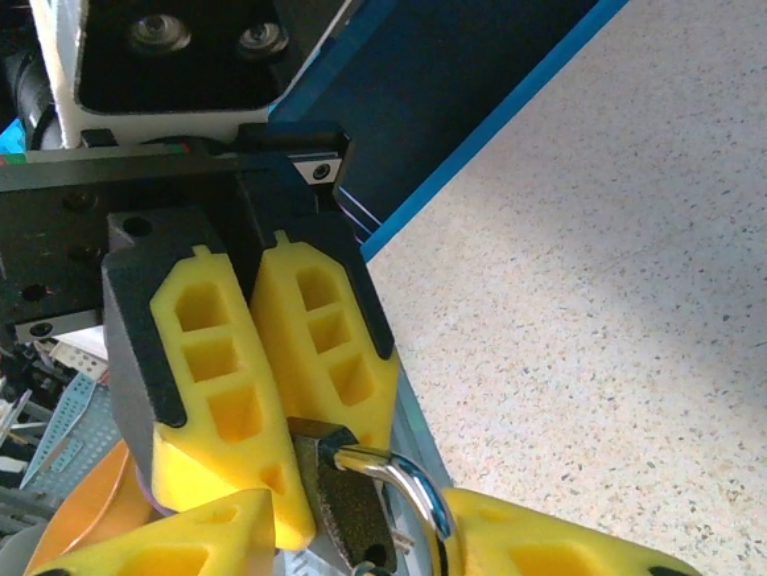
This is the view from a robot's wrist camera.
The gap from the gripper tips to the padlock at column 365, row 509 is around 0.2 inches.
